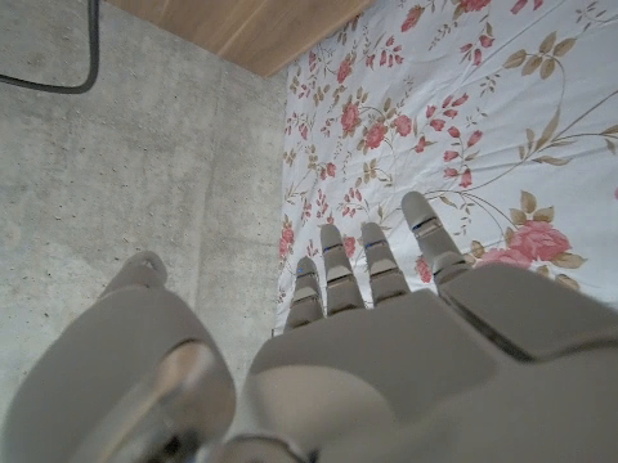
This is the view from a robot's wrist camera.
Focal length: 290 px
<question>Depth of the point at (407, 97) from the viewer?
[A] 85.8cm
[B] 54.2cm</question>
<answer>[B] 54.2cm</answer>
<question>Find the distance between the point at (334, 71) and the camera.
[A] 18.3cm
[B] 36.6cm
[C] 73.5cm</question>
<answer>[C] 73.5cm</answer>
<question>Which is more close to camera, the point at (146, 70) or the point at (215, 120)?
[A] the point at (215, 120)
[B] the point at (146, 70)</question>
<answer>[B] the point at (146, 70)</answer>
